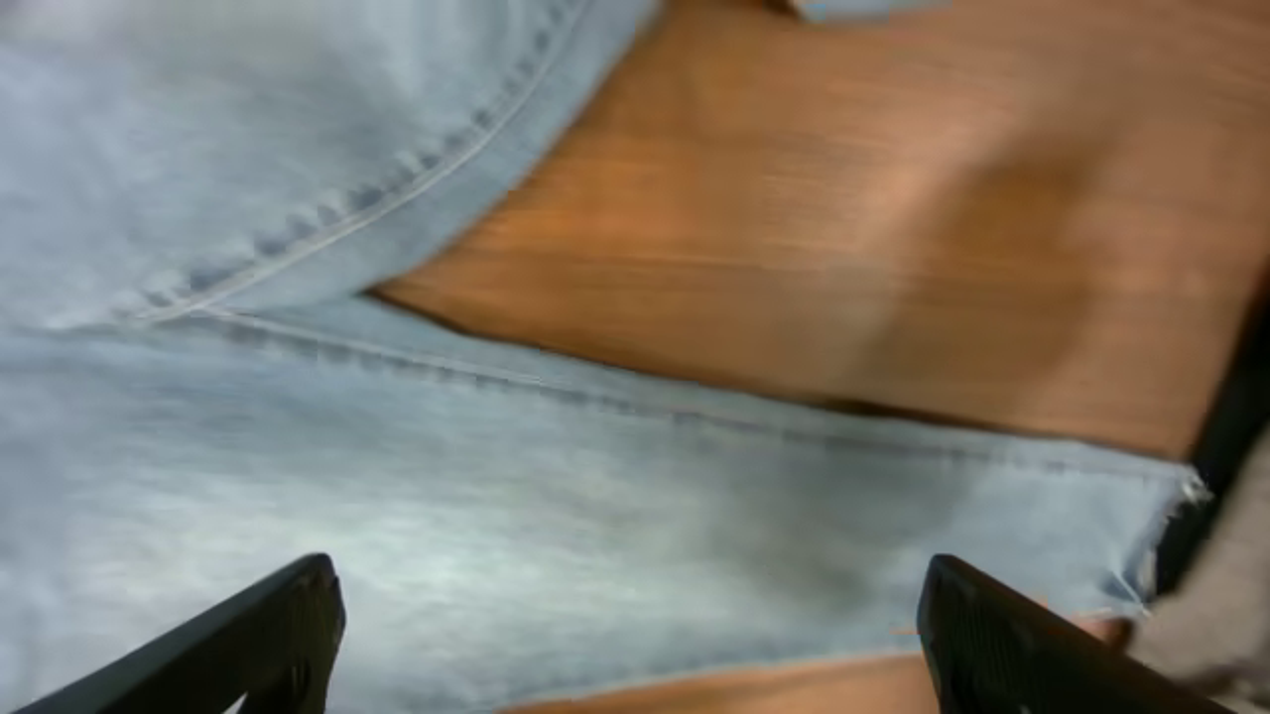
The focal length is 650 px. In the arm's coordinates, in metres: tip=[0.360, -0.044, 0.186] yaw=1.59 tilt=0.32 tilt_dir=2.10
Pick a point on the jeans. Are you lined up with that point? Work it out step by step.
Jeans: pixel (598, 526)
Where the gripper would land: (506, 304)
Offset right in the image ≈ 0.041 m
Offset up in the image ≈ -0.117 m
Image right, in the arm's axes = (cos(yaw), sin(yaw)) = (cos(1.59), sin(1.59)) = (-0.019, 1.000)
Image up, in the arm's axes = (-sin(yaw), cos(yaw)) = (-1.000, -0.019)
Move = offset right × image right + offset up × image up = 0.041 × (-0.019, 1.000) + (-0.117) × (-1.000, -0.019) = (0.116, 0.043) m
Goal = tip + move = (0.360, -0.044) + (0.116, 0.043) = (0.476, -0.001) m
Distance to move = √(0.116² + 0.043²) = 0.124 m
Lined up (within 0.02 m)? 0.124 ≥ 0.02, so no
